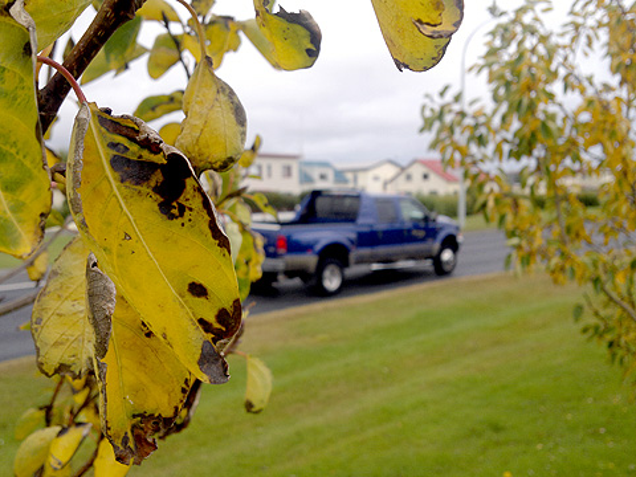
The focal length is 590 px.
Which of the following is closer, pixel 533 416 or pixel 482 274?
pixel 533 416

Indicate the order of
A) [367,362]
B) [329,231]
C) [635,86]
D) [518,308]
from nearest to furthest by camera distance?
1. [635,86]
2. [367,362]
3. [518,308]
4. [329,231]

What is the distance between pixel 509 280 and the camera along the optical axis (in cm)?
1039

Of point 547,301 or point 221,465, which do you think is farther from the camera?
point 547,301

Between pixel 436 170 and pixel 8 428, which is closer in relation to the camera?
pixel 8 428

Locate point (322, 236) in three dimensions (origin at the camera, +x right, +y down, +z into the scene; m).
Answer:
(0.08, -0.03, 10.17)

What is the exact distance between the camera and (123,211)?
34 cm

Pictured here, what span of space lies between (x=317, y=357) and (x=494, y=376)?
1.75 meters

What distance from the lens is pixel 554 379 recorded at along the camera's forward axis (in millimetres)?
4518

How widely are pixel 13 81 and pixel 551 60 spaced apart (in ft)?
10.5

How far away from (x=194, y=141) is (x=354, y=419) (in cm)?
372

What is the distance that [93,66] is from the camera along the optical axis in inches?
33.0

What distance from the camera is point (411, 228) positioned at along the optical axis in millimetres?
12033

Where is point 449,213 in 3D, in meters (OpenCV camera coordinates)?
(7.53, -1.40, 34.14)

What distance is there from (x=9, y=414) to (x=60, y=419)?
3.55 metres

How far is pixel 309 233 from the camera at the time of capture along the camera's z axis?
10023mm

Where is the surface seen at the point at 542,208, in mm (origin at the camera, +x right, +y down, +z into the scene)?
(1242, -165, 3332)

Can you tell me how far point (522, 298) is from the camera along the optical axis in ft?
27.8

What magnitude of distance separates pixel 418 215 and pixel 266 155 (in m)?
33.9

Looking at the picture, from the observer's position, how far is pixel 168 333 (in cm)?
34

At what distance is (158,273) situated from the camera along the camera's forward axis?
0.34 m

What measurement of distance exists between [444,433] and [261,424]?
1.25 m

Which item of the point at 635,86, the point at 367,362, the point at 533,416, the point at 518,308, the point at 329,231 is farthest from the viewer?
the point at 329,231
